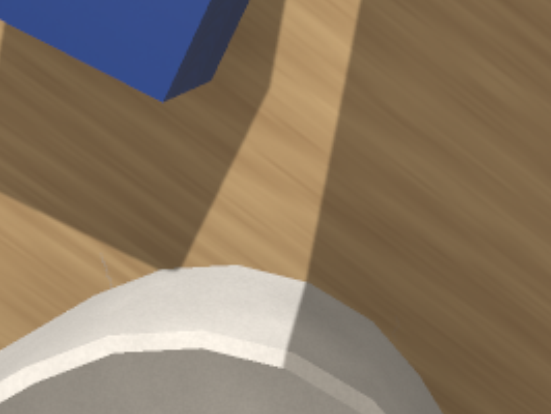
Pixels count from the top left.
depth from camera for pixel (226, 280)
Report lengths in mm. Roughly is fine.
187 millimeters.
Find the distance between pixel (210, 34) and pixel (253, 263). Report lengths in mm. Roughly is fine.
58 millimeters.
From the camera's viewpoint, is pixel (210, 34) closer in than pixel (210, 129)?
Yes.
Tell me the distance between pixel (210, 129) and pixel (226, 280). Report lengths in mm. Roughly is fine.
32 millimeters.
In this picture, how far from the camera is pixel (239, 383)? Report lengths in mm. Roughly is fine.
201 millimeters.
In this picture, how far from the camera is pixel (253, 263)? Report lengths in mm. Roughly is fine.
198 millimeters.
